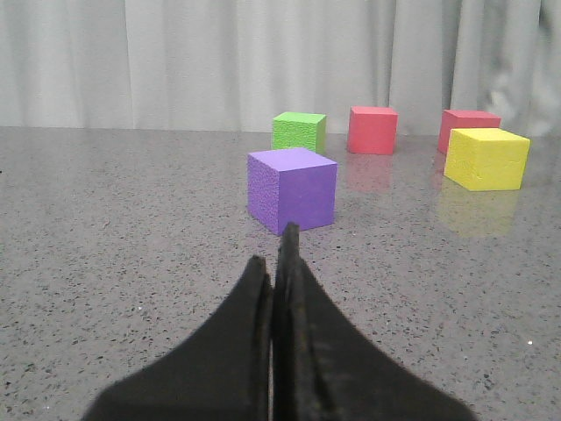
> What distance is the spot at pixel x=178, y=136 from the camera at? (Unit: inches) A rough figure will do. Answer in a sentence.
In camera coordinates, the spot at pixel x=178, y=136 has a depth of 28 in.
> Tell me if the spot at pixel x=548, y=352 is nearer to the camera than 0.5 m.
Yes.
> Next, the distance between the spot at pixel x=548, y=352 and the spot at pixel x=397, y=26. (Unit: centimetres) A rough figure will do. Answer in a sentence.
Taking depth into account, the spot at pixel x=548, y=352 and the spot at pixel x=397, y=26 are 57 cm apart.
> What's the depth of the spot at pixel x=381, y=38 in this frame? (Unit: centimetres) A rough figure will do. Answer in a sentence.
The spot at pixel x=381, y=38 appears at a camera distance of 72 cm.
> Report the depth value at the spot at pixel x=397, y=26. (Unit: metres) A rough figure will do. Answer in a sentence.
The estimated depth of the spot at pixel x=397, y=26 from the camera is 0.70 m.
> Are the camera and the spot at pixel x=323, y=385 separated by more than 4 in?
No.
